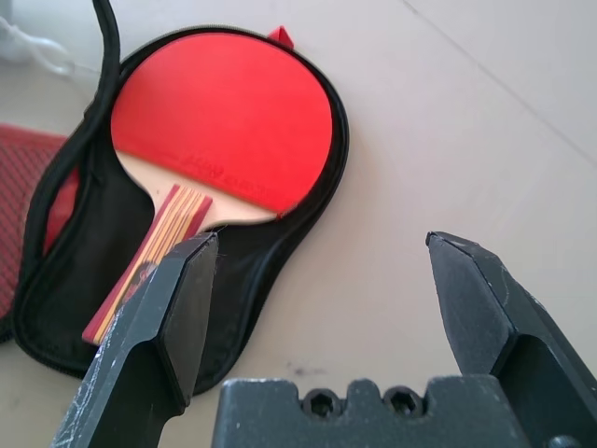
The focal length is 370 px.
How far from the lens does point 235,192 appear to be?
23.5cm

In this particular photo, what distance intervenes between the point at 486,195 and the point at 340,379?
8.00 inches

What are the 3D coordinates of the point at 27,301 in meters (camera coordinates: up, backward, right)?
(-0.040, -0.184, -0.135)

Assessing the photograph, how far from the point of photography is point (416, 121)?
33.1cm

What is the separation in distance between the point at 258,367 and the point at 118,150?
0.157 meters

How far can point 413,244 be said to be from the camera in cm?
27.3

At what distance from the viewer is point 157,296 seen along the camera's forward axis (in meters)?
0.086

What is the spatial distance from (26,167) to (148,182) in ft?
0.230

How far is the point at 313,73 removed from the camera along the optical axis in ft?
0.989

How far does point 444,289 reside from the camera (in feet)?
0.361

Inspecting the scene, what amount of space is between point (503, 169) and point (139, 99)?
30.8 cm

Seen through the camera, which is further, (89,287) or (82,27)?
(82,27)

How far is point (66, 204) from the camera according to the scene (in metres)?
0.209

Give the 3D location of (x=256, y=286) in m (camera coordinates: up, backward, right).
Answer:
(-0.037, -0.216, -0.022)

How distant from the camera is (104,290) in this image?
0.198 m

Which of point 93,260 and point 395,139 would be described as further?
point 395,139

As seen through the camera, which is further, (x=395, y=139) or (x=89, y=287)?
(x=395, y=139)

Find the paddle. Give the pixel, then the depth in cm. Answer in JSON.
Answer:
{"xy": [222, 119], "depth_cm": 25.8}
